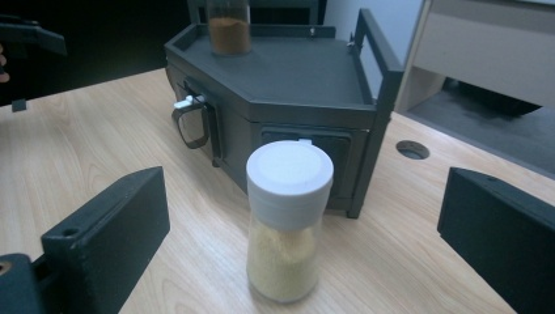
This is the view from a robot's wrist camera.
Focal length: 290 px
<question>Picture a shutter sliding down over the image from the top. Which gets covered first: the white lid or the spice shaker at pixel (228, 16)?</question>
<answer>the spice shaker</answer>
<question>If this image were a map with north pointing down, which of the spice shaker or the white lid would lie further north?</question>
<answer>the white lid</answer>
